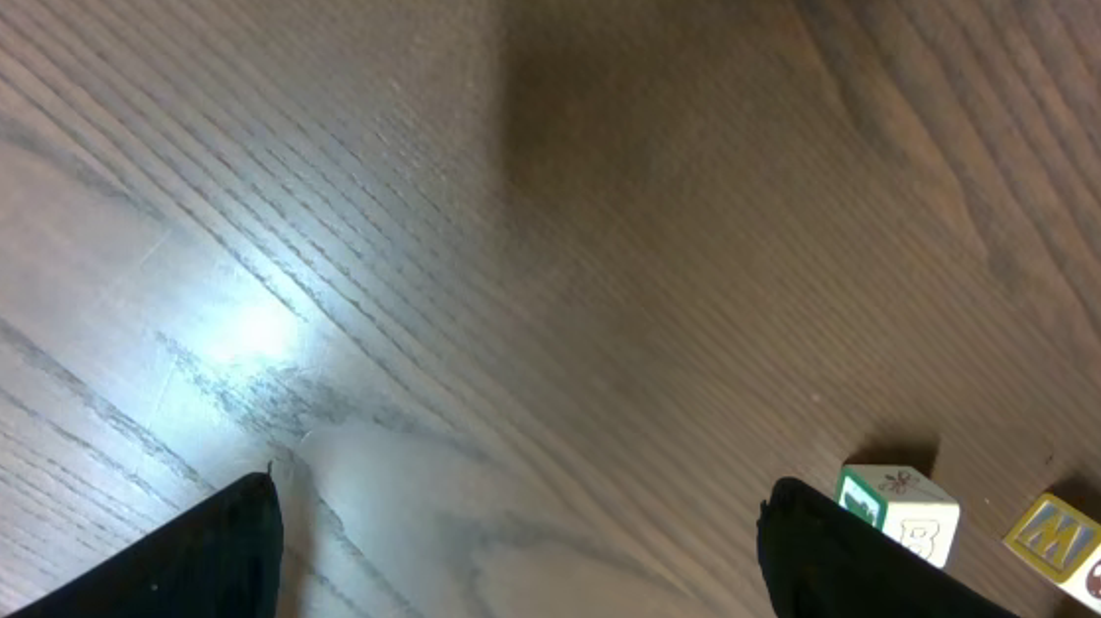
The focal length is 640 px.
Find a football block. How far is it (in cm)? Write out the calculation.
Pixel: (1072, 550)
Opposite edges: (1056, 585), (1098, 525)
Span in pixels = √((1098 - 1056)² + (585 - 525)²) = 73 px
Physical span ≈ 3.0 cm
Distance from the camera = focal length × physical span / span in pixels = 640 × 3.0 / 73 = 26.3 cm
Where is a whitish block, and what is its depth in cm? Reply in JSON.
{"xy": [887, 493], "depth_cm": 24.4}
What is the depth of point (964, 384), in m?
0.262
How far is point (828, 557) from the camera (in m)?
0.075
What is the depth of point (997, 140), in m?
0.237
